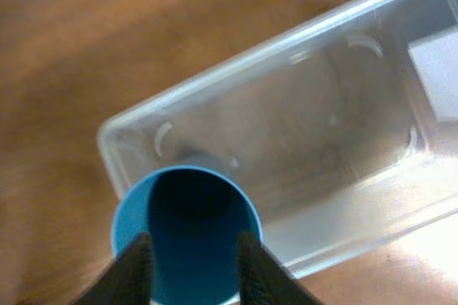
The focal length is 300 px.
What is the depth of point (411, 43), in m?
0.29
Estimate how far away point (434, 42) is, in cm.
25.9
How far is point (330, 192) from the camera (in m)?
0.34
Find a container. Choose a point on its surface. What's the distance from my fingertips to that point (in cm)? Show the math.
Where the fingertips would meet: pixel (194, 246), depth ≈ 9.5 cm
Container: pixel (345, 136), depth ≈ 33.0 cm
Forward = object depth − fingertip depth = 33.0 − 9.5 = 23.5 cm
Right of the fingertips ≈ 16.7 cm
Down from the fingertips ≈ -4.0 cm
Straight-line distance = √(forward² + right² + down²) = √(23.5² + 16.7² + (-4.0)²) = 29.1 cm
